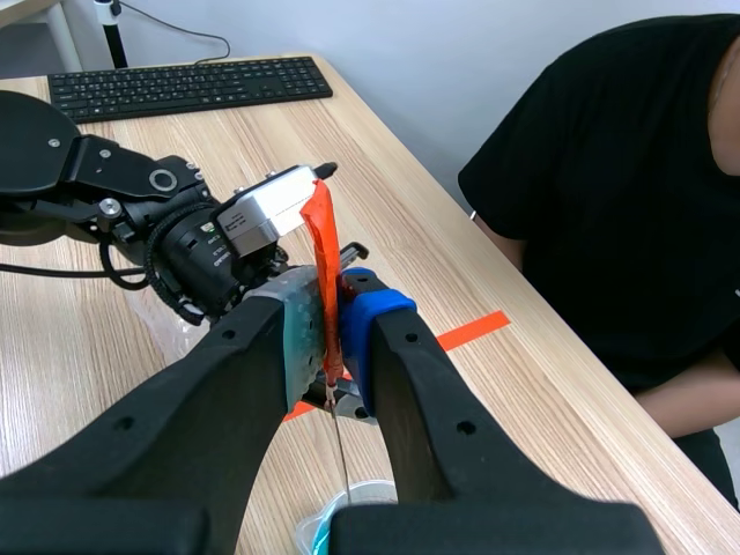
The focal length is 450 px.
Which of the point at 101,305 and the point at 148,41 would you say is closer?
the point at 101,305

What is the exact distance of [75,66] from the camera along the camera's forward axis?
39.84 inches

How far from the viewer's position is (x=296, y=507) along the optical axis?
1.203ft

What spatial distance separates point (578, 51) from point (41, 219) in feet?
1.805

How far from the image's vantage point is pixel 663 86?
449mm

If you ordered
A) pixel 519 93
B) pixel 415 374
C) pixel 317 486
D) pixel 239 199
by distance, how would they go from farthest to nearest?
pixel 519 93 > pixel 317 486 > pixel 239 199 > pixel 415 374

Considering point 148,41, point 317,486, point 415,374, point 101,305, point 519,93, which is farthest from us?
point 148,41

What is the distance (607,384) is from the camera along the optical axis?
19.17 inches

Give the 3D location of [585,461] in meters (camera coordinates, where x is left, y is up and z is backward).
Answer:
(-0.199, -0.179, -0.427)

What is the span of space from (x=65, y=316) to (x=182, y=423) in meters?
0.471

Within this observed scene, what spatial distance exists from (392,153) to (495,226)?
0.195 meters

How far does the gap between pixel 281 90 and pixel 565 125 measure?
461 mm

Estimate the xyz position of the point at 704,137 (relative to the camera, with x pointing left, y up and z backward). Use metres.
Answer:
(-0.317, 0.133, -0.432)

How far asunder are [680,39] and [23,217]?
571 millimetres

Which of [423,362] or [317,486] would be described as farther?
[317,486]

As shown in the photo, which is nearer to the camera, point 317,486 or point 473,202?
point 317,486

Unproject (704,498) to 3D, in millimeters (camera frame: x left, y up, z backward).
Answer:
(-308, -211, -420)

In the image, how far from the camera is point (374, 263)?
1.811ft

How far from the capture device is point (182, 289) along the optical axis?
0.261 m

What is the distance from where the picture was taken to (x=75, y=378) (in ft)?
1.332

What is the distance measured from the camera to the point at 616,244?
0.532 metres

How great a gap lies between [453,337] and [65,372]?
1.250 ft

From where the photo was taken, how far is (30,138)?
0.246 metres
